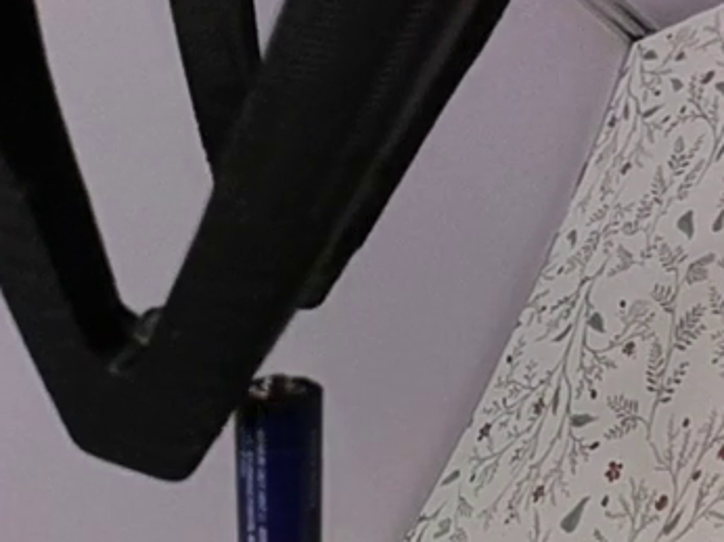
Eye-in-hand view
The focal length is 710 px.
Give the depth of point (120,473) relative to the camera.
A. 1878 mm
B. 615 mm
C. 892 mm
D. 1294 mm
B
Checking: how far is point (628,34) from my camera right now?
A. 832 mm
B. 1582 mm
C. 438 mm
A
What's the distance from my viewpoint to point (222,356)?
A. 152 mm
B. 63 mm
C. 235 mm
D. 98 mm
B
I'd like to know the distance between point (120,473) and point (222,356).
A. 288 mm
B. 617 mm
B
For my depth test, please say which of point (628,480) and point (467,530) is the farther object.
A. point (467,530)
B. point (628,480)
A
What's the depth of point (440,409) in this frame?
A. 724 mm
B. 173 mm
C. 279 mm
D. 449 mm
A
